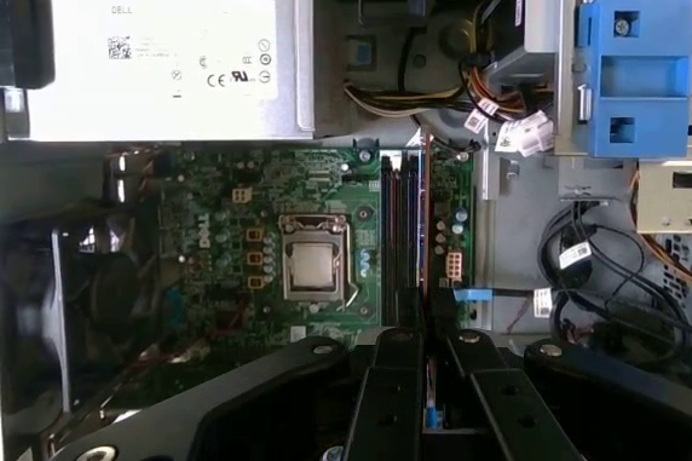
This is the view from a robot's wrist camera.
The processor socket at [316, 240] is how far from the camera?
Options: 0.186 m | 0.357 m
0.357 m
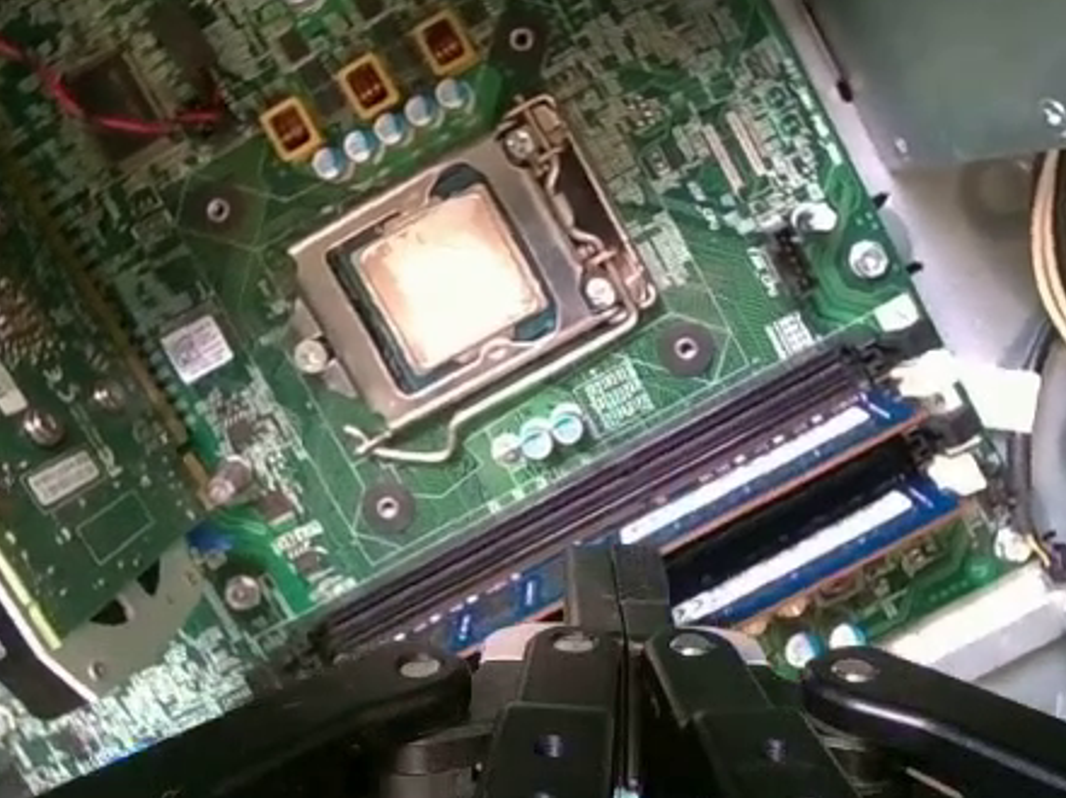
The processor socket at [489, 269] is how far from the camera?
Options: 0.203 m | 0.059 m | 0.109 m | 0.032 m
0.203 m
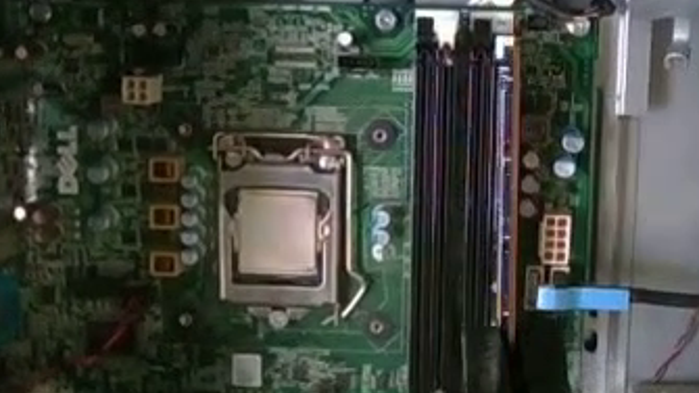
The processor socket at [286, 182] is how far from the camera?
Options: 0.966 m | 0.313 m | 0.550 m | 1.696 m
0.313 m
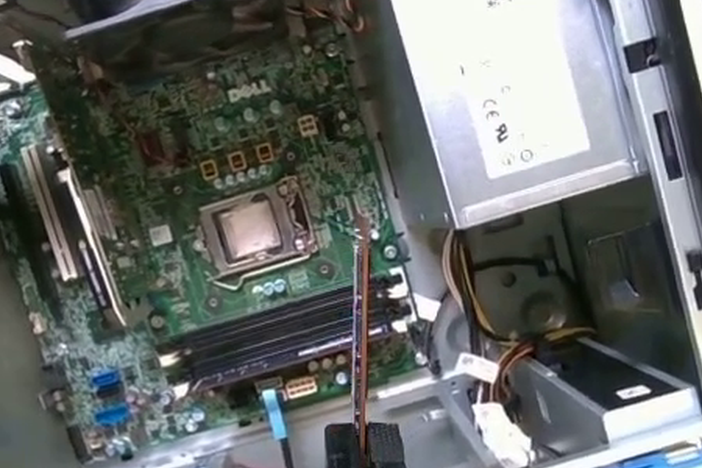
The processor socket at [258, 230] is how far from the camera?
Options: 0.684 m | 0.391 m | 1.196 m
0.391 m
